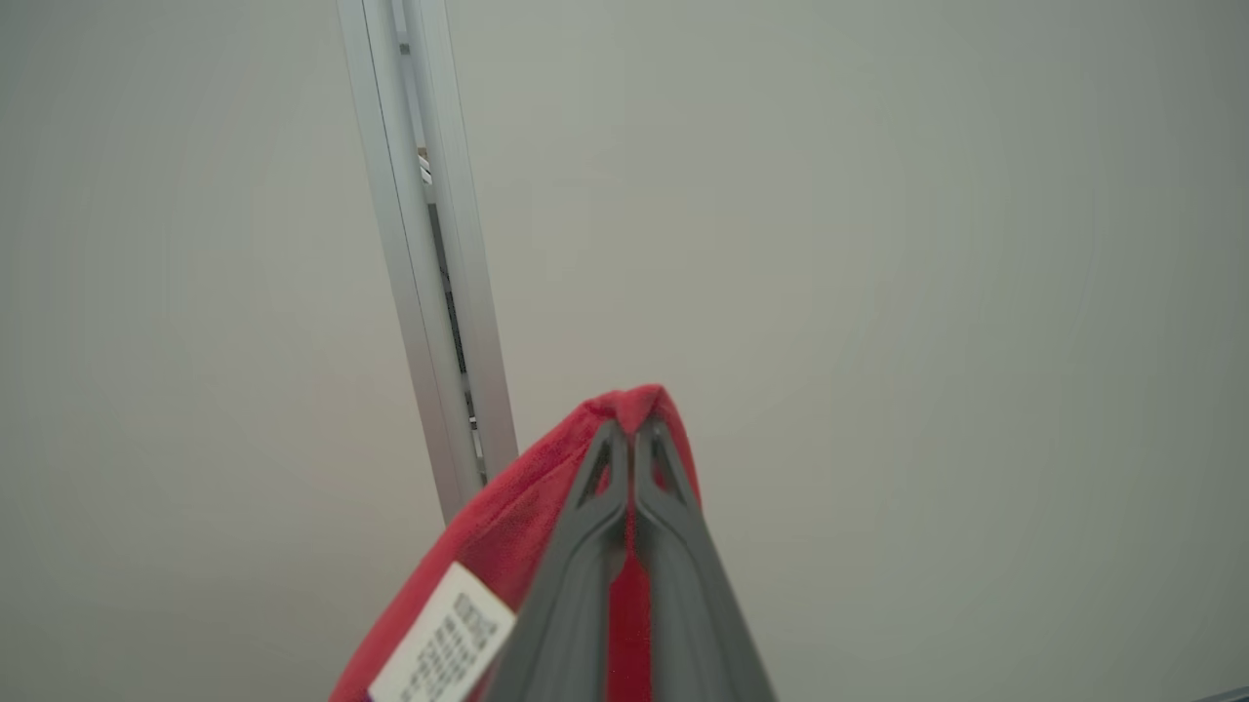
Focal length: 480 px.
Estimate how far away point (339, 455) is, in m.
0.397
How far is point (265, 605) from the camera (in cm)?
42.0
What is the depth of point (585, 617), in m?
0.061
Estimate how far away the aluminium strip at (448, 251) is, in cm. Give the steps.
Actual size ≈ 7.4 cm
Edge pixels: (386, 262), (483, 245)
Size in the image = √((483 − 386)² + (262 − 245)²) = 98 px
Depth = focal length × actual size ÷ size in the image = 480 × 7.4 ÷ 98 = 36.2 cm
